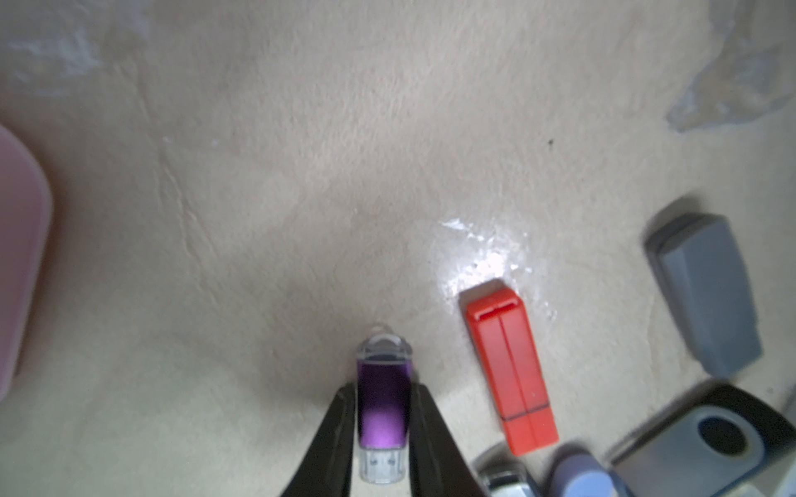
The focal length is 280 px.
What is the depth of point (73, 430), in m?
0.085
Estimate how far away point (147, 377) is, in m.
0.082
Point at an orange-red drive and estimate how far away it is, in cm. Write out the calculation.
Position in the image: (496, 316)
Opposite edges: (487, 380), (539, 362)
Apparent span = √((539 − 487)² + (380 − 362)²) = 55 px
True span ≈ 1.6 cm
Distance = focal length × true span / apparent span = 280 × 1.6 / 55 = 8.1 cm
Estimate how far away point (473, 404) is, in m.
0.089
